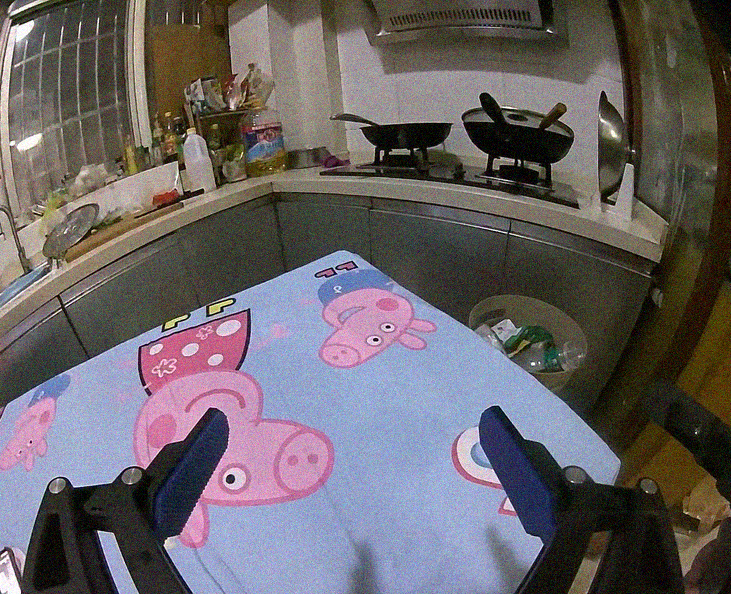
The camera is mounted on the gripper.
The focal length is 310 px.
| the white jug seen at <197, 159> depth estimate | 90.5 cm |
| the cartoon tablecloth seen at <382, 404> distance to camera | 32.0 cm |
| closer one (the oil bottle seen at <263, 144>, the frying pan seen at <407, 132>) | the frying pan |
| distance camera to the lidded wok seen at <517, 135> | 59.4 cm |
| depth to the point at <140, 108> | 90.1 cm |
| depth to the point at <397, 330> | 42.3 cm |
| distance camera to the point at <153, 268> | 69.0 cm |
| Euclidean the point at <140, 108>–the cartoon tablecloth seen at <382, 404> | 151.5 cm |
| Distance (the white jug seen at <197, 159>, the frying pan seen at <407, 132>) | 72.3 cm |
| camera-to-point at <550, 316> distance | 50.2 cm |
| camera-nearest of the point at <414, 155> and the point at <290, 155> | the point at <414, 155> |
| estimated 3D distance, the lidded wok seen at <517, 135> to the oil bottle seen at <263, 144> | 90.6 cm |
